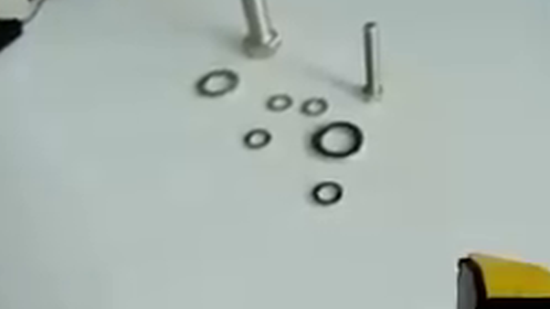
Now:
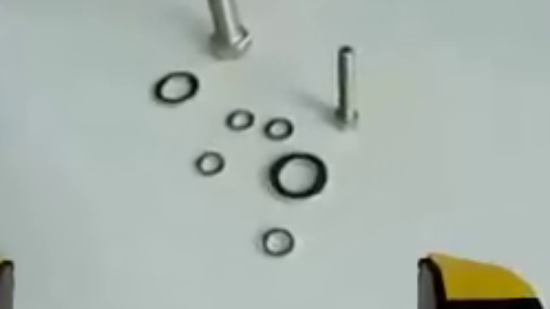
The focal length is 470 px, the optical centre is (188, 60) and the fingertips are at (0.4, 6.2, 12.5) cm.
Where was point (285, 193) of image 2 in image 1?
[328, 154]
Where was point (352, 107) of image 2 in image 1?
[378, 81]
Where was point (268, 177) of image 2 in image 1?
[310, 144]
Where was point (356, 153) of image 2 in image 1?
[388, 118]
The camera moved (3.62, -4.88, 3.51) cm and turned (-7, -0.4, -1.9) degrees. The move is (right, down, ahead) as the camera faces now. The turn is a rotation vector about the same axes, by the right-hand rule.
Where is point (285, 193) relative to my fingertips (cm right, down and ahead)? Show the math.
In image 1: (328, 154)
Lens distortion: small
Corrected for the turn = (328, 154) rotated by (7, 0.4, 1.9) degrees = (327, 100)
Disparity in y = 100 - 193 = -93 px
Pixels from centre = 100 - 60 = 40 px
Depth = (focal length × move down - pixels from centre × move ahead) / disparity = (470 × (-4.88) - 40 × 3.51) / (-93) = (-2293.6 - 140.4) / (-93) = -2434 / (-93) = 26.2 cm
Right of the camera ≈ 5.6 cm
Down from the camera ≈ 7.7 cm
Offset = (right, down, depth) - fingertips = (5.6, 7.7, 26.2) - (0.4, 6.2, 12.5) = (5.2, 1.5, 13.7) cm
Would the fingertips close on that exact spot? no
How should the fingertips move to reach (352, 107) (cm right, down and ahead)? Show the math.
In image 1: (378, 81)
Lens distortion: significant, but it mostly cancels in the depth
Corrected for the turn = (378, 81) rotated by (7, 0.4, 1.9) degrees = (382, 30)
Disparity in y = 30 - 107 = -77 px
Pixels from centre = 30 - 60 = -30 px
Depth = (focal length × move down - pixels from centre × move ahead) / disparity = (470 × (-4.88) - (-30) × 3.51) / (-77) = (-2293.6 - (-105.3)) / (-77) = -2188.3 / (-77) = 28.4 cm
Right of the camera ≈ 10.3 cm
Down from the camera ≈ 2.9 cm
Offset = (right, down, depth) - fingertips = (10.3, 2.9, 28.4) - (0.4, 6.2, 12.5) = (9.9, -3.3, 15.9) cm
Would the fingertips close on that exact spot? no
